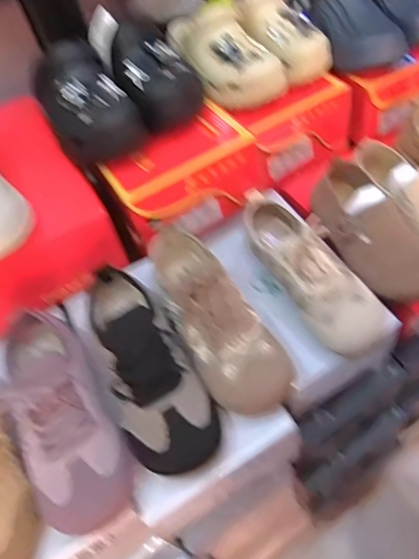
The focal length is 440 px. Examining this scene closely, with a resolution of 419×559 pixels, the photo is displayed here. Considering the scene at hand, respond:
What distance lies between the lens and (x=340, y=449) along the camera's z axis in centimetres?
63.6

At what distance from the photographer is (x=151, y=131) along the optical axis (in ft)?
1.754

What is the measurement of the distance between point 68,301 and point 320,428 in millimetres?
351

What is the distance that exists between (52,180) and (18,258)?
0.115 m

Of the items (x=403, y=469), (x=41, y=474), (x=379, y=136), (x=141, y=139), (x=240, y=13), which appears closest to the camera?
(x=41, y=474)

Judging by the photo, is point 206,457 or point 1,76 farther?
point 1,76

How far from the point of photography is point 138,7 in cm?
76.3

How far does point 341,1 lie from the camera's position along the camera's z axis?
0.609 meters

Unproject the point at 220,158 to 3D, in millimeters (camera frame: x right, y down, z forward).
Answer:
(14, -151, 538)

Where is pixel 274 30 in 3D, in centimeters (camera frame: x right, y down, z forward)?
(9.1, -35.3, 58.6)

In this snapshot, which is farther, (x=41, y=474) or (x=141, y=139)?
(x=141, y=139)

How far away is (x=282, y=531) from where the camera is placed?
33.46 inches

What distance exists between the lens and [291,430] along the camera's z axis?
44.8 centimetres

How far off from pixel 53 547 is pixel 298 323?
0.324 meters

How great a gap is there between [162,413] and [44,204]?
28.7 cm

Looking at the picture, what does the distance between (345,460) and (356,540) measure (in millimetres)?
308

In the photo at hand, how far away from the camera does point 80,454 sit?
414 mm

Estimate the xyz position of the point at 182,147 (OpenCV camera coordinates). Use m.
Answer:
(-0.034, -0.168, 0.552)

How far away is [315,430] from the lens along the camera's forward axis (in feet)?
1.876

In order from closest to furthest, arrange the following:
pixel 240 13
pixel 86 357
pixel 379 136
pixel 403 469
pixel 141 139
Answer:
pixel 86 357 → pixel 141 139 → pixel 240 13 → pixel 379 136 → pixel 403 469

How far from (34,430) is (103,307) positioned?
0.138 m

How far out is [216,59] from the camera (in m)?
0.573

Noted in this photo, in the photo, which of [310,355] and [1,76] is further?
[1,76]
